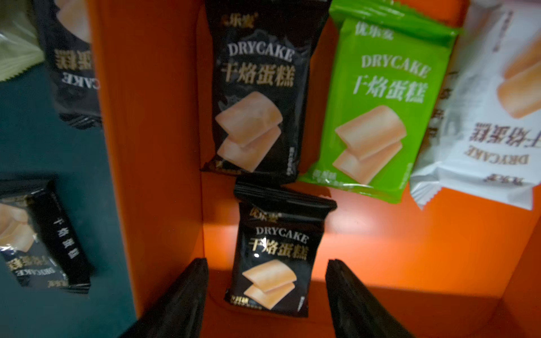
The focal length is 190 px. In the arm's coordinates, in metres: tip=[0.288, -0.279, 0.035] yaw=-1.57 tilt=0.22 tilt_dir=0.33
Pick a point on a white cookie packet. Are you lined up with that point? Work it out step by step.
White cookie packet: pixel (483, 117)
Spot straight below the gripper: (269, 263)
Error right in the image ≈ 0.086 m
Error up in the image ≈ 0.070 m
Image right, in the arm's axes = (cos(yaw), sin(yaw)) = (cos(-1.57), sin(-1.57)) = (0.001, -1.000)
Image up, in the arm's axes = (-sin(yaw), cos(yaw)) = (1.000, 0.001)
Move = error right × image right + error up × image up = 0.086 × (0.001, -1.000) + 0.070 × (1.000, 0.001) = (0.070, -0.086) m
Target = tip + move = (0.288, -0.279) + (0.070, -0.086) = (0.358, -0.365) m
Length of the move = √(0.070² + (-0.086)²) = 0.111 m
Lined up (within 0.02 m)? 0.111 ≥ 0.02, so no
